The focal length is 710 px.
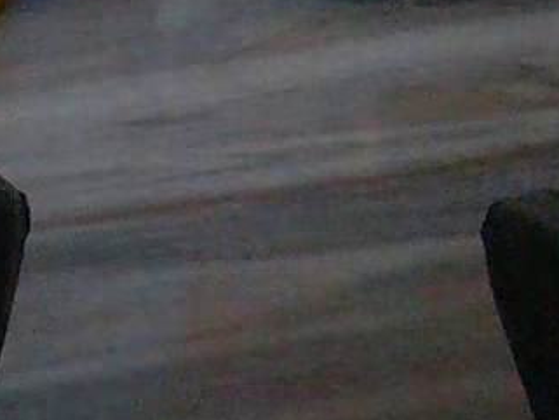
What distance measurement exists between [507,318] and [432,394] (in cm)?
8.7

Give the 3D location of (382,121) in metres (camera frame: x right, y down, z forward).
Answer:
(0.042, -0.037, 0.299)

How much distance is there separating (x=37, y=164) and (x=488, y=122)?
18.8cm

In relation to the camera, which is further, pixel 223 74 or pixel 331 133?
pixel 223 74

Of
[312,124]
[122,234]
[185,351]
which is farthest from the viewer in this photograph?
[312,124]

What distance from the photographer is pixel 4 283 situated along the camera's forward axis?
89 millimetres

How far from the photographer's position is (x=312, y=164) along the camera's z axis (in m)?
0.276

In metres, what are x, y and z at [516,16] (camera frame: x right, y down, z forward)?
(0.120, -0.100, 0.374)

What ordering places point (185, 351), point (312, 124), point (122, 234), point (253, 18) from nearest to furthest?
point (185, 351)
point (122, 234)
point (312, 124)
point (253, 18)

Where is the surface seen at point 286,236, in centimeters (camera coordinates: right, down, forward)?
(0.2, 0.9, 24.1)

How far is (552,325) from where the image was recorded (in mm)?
91

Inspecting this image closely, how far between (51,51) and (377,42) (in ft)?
0.625

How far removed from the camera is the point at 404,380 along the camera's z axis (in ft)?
0.621

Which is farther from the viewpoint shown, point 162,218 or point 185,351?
point 162,218

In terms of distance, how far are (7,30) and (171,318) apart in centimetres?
31.5

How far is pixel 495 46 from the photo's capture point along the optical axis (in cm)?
34.8

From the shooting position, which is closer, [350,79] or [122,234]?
[122,234]

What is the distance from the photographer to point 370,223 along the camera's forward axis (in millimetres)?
244

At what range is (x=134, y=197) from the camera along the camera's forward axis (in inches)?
10.59

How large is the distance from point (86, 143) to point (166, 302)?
0.118 m

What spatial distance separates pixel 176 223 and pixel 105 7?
0.864ft

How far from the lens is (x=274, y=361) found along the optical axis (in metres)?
0.197

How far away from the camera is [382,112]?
0.304 m
